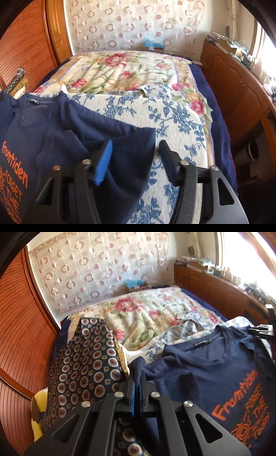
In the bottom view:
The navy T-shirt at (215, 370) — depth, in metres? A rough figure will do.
That's 0.18 metres.
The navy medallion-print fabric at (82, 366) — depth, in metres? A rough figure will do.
That's 0.14 metres.
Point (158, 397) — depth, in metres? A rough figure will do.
That's 0.07 metres.
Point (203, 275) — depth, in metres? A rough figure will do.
That's 1.09 metres.
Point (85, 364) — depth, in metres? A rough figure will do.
That's 0.14 metres.
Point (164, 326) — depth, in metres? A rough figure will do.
That's 0.68 metres.
